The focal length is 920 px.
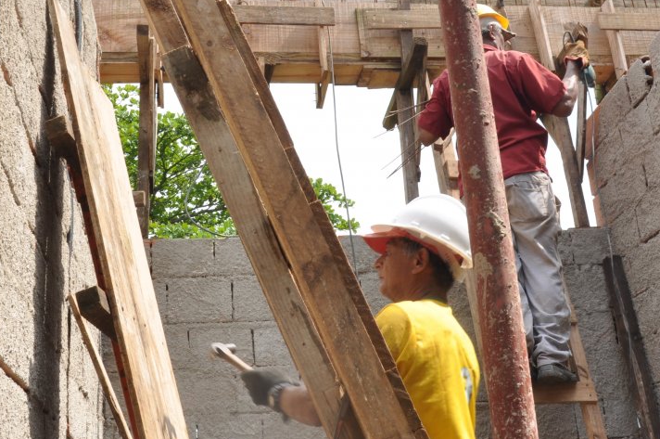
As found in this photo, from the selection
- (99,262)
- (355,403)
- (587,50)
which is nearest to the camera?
(355,403)

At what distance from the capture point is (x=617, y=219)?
470cm

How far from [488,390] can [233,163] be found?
74cm

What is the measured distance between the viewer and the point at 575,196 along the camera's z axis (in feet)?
16.1

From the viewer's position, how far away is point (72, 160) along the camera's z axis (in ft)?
9.30

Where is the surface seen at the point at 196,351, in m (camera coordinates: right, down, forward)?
(-0.64, 0.63, 4.36)

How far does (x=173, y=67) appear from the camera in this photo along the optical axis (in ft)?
6.88

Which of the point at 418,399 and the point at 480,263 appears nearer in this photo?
the point at 480,263

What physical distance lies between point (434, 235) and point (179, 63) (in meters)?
1.18

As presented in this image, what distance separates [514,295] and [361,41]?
4023 mm

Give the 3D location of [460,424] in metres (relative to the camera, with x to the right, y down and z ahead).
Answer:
(0.36, 0.57, 2.58)

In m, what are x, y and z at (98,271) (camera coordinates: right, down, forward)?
(-0.64, 0.14, 2.50)

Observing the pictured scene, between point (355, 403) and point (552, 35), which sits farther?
point (552, 35)

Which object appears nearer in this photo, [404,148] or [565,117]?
[565,117]

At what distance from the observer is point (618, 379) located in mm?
4508

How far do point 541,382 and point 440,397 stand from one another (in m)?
1.73

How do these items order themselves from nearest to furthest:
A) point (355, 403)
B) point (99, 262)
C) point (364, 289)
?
1. point (355, 403)
2. point (99, 262)
3. point (364, 289)

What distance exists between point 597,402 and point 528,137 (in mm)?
1297

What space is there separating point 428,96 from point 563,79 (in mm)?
806

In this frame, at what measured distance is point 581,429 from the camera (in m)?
4.41

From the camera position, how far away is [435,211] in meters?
3.03

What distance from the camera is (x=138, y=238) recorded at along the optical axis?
2.81m

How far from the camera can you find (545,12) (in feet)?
19.9
